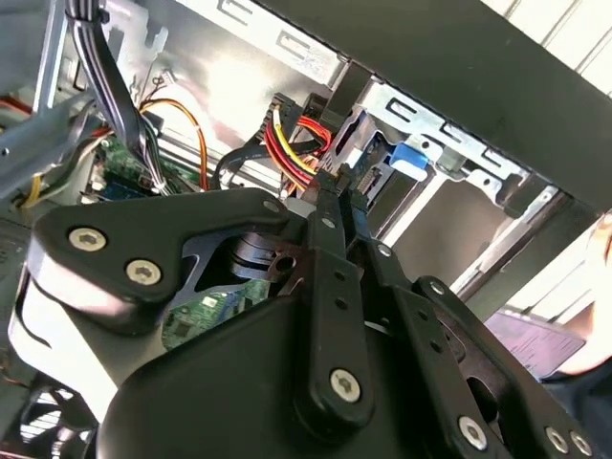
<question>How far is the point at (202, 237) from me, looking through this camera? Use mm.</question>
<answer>approx. 90 millimetres</answer>
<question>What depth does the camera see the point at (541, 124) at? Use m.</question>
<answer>approx. 0.143 metres</answer>
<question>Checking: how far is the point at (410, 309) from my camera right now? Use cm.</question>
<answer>approx. 9.3 centimetres</answer>
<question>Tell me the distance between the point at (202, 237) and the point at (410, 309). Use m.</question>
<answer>approx. 0.053 metres</answer>
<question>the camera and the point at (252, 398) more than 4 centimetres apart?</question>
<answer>yes</answer>
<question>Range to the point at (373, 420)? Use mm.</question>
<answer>approx. 68 millimetres</answer>
